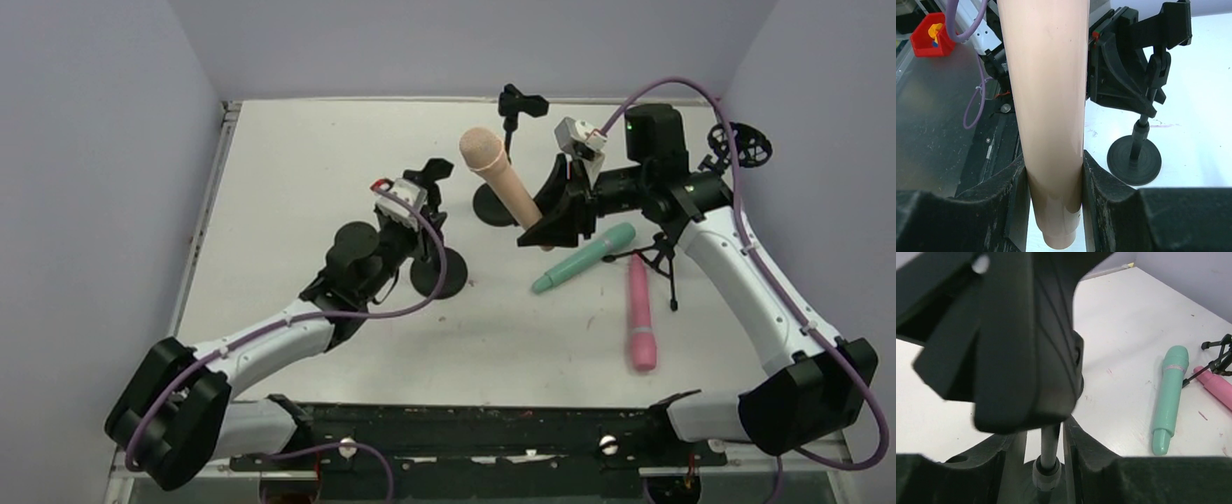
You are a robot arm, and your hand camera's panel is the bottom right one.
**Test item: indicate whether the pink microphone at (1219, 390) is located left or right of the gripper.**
right

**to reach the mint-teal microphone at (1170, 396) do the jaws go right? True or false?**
true

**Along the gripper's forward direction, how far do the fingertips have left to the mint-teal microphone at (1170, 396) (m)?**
around 0.15 metres

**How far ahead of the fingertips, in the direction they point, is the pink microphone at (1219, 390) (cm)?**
around 18 centimetres

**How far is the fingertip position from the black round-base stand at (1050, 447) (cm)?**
around 2 centimetres

